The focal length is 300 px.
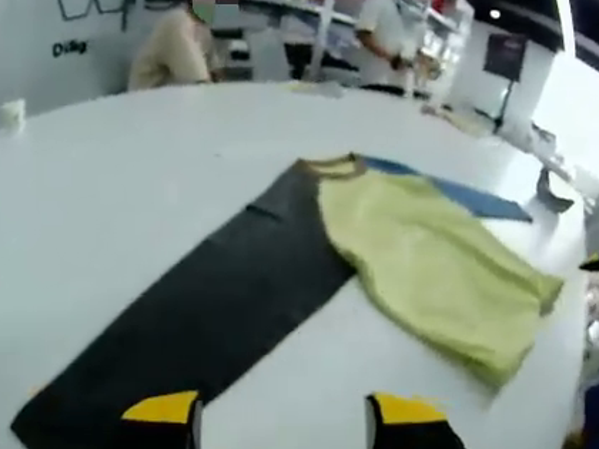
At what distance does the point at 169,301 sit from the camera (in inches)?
9.07

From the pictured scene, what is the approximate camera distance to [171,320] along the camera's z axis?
21.6cm

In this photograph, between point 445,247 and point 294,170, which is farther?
point 294,170

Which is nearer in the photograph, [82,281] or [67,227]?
[82,281]

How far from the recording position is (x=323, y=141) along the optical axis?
0.612 meters

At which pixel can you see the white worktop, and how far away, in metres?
(104, 207), 0.320 metres

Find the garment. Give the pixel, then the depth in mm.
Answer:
(418, 264), 333 mm

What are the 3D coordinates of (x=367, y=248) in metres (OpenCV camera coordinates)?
(0.076, 0.026, 0.334)

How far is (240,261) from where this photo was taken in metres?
0.284

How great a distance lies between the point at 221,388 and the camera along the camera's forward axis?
0.181 metres

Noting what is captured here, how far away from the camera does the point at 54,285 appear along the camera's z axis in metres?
0.214

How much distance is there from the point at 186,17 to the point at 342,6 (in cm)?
225.4

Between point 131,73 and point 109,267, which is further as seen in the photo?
point 131,73

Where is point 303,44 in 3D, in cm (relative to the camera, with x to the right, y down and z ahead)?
(6.0, -182.3, 268.5)

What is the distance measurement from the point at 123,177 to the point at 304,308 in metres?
0.319

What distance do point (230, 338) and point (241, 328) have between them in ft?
0.043

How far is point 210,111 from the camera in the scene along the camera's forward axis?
670 millimetres

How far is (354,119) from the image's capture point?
0.843 meters

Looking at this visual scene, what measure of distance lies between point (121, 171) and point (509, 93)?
2.512 m
